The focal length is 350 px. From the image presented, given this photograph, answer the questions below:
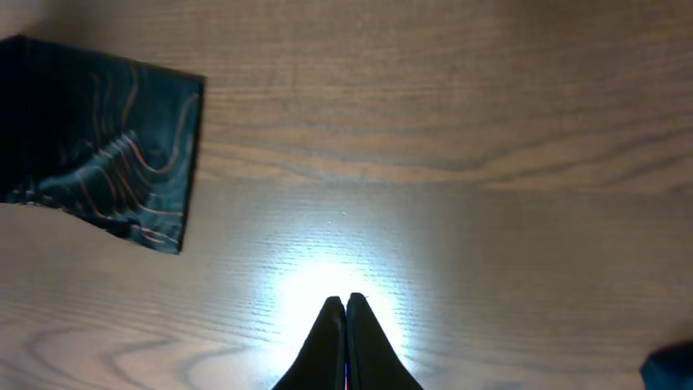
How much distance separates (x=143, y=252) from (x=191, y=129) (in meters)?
0.148

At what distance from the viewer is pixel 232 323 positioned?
1.219 ft

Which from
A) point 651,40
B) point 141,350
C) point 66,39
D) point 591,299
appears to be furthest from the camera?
point 141,350

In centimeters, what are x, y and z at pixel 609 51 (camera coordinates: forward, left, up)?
(27.3, -20.9, 11.1)

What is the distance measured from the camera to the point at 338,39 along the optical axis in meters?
0.311

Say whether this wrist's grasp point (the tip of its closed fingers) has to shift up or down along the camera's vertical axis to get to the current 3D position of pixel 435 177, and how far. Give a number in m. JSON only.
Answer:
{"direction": "up", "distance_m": 0.049}

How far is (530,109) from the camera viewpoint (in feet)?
0.949

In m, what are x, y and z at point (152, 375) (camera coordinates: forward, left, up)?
(0.402, 0.221, -0.211)

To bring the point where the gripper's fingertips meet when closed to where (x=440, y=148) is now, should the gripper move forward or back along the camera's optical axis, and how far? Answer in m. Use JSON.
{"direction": "forward", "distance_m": 0.212}

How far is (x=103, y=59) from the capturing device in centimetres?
35.8

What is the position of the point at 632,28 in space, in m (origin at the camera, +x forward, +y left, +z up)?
(0.268, -0.223, 0.126)

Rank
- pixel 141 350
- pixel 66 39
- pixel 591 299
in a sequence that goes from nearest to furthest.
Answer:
1. pixel 591 299
2. pixel 66 39
3. pixel 141 350

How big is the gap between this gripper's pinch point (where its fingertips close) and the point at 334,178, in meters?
0.240

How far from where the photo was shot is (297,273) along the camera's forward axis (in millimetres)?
349

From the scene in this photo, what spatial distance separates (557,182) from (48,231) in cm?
53.5

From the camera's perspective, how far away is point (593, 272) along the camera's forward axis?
11.67 inches

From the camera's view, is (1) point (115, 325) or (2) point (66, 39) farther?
(1) point (115, 325)

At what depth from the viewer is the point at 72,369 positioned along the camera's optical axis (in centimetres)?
42.4

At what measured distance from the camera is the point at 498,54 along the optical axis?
0.288m

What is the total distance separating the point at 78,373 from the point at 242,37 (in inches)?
17.34

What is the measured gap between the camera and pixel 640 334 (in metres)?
0.296

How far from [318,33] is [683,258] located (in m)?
0.358

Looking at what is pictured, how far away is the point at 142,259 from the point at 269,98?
0.745 ft

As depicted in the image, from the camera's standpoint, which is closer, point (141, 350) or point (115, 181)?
point (115, 181)

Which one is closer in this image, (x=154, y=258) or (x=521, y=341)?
(x=521, y=341)

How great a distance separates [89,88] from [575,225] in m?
0.488

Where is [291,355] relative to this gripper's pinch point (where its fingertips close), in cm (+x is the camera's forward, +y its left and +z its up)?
(26.9, 5.3, -13.4)
